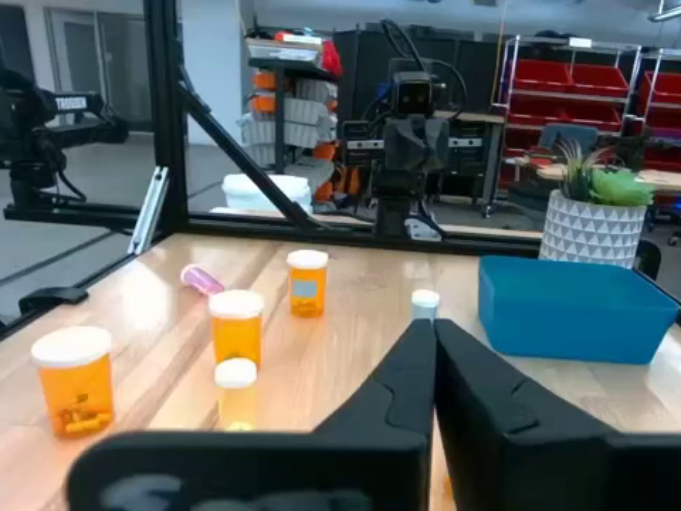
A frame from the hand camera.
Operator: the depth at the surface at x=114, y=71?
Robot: 5.050 m.
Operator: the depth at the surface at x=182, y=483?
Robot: 0.037 m.
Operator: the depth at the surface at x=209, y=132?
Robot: 0.732 m.
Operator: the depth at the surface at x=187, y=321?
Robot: 0.501 m.
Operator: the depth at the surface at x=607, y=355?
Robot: 0.437 m.
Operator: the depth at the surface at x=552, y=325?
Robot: 0.431 m.
